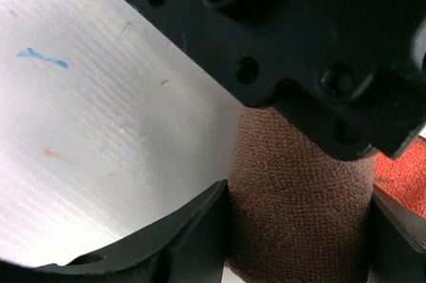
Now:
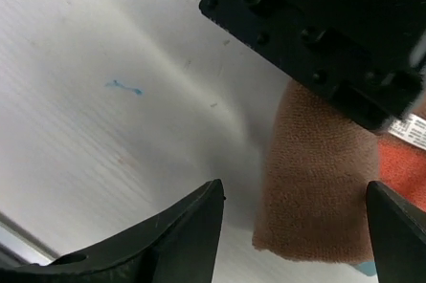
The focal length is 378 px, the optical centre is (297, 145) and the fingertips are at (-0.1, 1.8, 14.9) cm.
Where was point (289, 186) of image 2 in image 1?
[253, 197]
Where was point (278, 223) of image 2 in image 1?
[241, 241]
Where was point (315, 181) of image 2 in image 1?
[284, 194]
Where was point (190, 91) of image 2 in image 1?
[130, 62]
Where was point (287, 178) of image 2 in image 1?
[251, 186]
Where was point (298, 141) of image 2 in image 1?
[263, 139]
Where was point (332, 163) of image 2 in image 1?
[307, 171]
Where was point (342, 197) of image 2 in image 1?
[318, 218]
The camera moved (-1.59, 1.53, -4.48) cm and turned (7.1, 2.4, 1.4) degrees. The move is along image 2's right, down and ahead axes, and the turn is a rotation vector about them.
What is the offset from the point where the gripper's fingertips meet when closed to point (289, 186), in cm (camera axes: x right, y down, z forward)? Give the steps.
In image 1: (253, 197)
Lens distortion: small
With the camera's turn undone = (253, 197) rotated by (-7.1, -2.4, -1.4) degrees = (237, 248)
Disparity in y = 248 - 186 = 62 px
Pixels from centre = 248 - 145 = 103 px
Depth = (focal length * move down - pixels from centre * move ahead) / disparity = (378 * 1.53 - 103 * (-4.48)) / 62 = (578.34 - (-461.44)) / 62 = 1039.78 / 62 = 16.8 cm
Right of the camera = (x - centre x) * depth / focal length = (289 - 297) * 16.8 / 378 = -0.4 cm
Down from the camera = (y - centre y) * depth / focal length = (186 - 145) * 16.8 / 378 = 1.8 cm
From the fingertips = (right, down, depth) - fingertips = (-0.4, 1.8, 16.8) - (-0.1, 1.8, 14.9) = (-0.3, 0.0, 1.9) cm
Between the fingers? maybe
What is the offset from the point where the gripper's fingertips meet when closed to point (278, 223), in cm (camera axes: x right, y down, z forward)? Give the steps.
In image 1: (241, 241)
Lens distortion: small
With the camera's turn undone = (241, 241) rotated by (-7.1, -2.4, -1.4) degrees = (225, 295)
Disparity in y = 295 - 223 = 72 px
Pixels from centre = 295 - 145 = 150 px
Depth = (focal length * move down - pixels from centre * move ahead) / disparity = (378 * 1.53 - 150 * (-4.48)) / 72 = (578.34 - (-672)) / 72 = 1250.34 / 72 = 17.4 cm
Right of the camera = (x - centre x) * depth / focal length = (278 - 297) * 17.4 / 378 = -0.9 cm
Down from the camera = (y - centre y) * depth / focal length = (223 - 145) * 17.4 / 378 = 3.6 cm
From the fingertips = (right, down, depth) - fingertips = (-0.9, 3.6, 17.4) - (-0.1, 1.8, 14.9) = (-0.8, 1.8, 2.5) cm
Between the fingers? no
